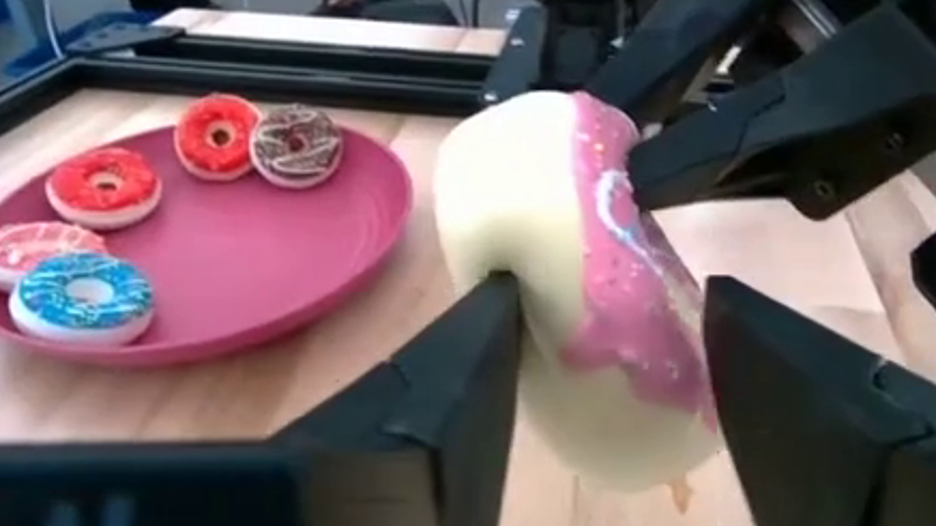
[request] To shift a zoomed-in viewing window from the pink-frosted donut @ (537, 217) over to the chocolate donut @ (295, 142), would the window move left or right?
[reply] left
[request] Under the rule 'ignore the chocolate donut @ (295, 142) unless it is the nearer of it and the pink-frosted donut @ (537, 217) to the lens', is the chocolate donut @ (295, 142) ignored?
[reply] yes
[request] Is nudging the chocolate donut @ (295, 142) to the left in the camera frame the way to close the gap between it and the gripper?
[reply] no
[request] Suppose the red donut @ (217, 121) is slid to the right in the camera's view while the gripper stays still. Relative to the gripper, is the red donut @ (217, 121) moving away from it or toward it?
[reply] toward it
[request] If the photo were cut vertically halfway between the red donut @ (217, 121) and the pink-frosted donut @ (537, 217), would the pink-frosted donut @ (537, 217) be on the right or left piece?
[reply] right
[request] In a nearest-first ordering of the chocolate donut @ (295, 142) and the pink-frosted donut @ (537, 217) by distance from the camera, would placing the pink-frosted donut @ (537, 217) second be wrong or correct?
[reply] wrong
